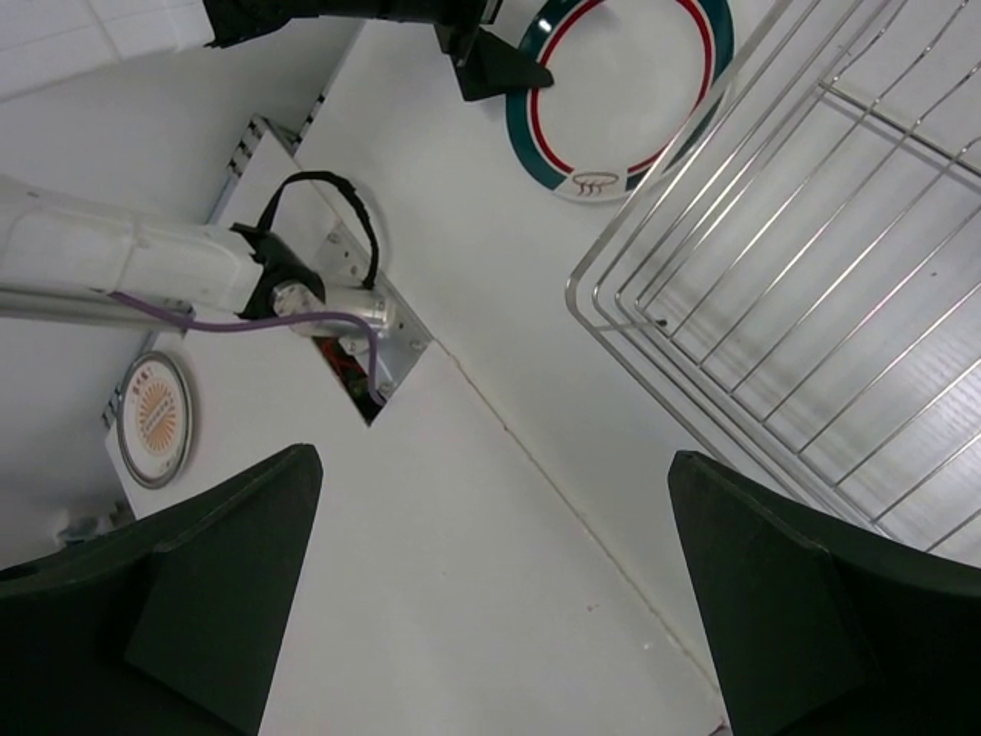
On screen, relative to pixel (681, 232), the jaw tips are lower.
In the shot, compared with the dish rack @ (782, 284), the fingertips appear lower.
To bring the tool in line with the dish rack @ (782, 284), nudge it right.
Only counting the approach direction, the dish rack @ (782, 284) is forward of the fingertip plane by 248 millimeters.
